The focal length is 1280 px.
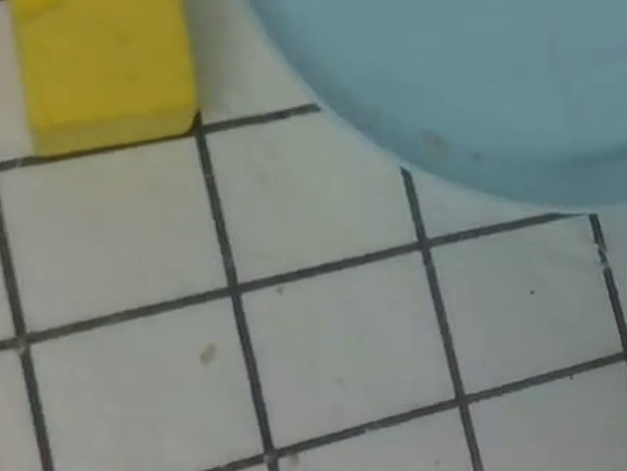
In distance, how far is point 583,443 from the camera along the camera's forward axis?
0.318 m

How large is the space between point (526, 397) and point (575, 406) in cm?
1.3

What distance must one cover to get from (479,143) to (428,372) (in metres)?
0.059

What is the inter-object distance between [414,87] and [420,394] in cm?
7.7

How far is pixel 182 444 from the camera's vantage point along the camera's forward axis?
0.301m

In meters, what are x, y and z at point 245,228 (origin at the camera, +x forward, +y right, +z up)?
(0.312, -0.016, 0.002)

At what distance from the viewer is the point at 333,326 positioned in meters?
0.312

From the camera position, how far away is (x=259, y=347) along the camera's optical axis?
0.308 metres

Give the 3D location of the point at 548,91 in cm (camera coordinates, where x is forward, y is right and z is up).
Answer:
(33.0, 6.1, 3.8)

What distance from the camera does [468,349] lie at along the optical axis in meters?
0.317

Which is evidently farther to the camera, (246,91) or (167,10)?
(246,91)

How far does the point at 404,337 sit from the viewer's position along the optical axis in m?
0.315

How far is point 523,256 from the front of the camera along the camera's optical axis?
1.063 feet

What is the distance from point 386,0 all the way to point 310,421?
10.7cm

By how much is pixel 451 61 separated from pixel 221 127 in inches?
2.41

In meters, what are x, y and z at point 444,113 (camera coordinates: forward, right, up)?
(0.323, 0.033, 0.031)

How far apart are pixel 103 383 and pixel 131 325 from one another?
0.047 ft

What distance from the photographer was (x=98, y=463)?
298mm

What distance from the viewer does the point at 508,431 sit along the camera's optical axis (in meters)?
0.315

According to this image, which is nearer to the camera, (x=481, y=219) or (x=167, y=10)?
(x=167, y=10)
